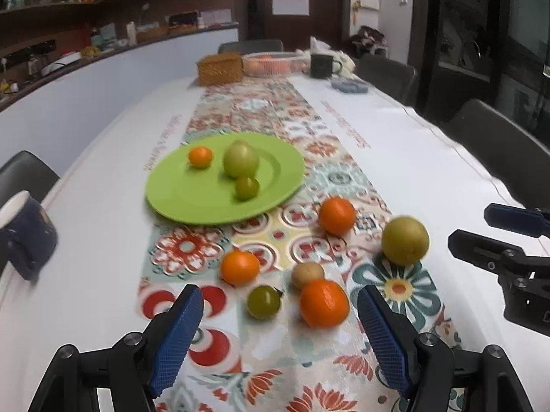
[request] checking depth order, the black mug or the green plate nearer the camera? Tell me briefly.
[reply] The green plate is the nearer one.
[request] checking depth order, the wicker box or the big orange nearer the camera? Tell me briefly.
[reply] The big orange is the nearer one.
[request] checking depth order, the white basket or the tan fruit at pixel [308, 275] nearer the camera? Tell me briefly.
[reply] The tan fruit is the nearer one.
[request] checking depth order, the yellow-green pear or the green apple nearer the camera? Tell me briefly.
[reply] The yellow-green pear is the nearer one.
[request] checking depth order, the small green fruit at pixel [247, 188] or the dark green fruit at pixel [264, 302] nearer the camera? Tell me briefly.
[reply] The dark green fruit is the nearer one.
